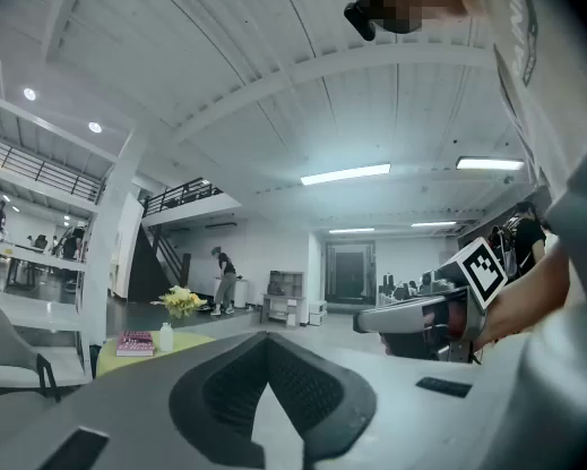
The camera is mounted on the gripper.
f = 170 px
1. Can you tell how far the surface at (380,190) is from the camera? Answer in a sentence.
The image puts the surface at (380,190) at a depth of 3.3 m.
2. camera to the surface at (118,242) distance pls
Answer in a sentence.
The surface at (118,242) appears at a camera distance of 2.9 m.
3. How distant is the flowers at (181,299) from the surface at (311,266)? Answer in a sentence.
A string stretched from the surface at (311,266) to the flowers at (181,299) would measure 3.9 m.
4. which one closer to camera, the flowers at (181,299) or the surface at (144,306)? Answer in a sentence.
Of the flowers at (181,299) and the surface at (144,306), nearest the camera position is the flowers at (181,299).
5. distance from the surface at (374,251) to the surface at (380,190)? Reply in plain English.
Straight-line distance, the surface at (374,251) to the surface at (380,190): 3.3 m.
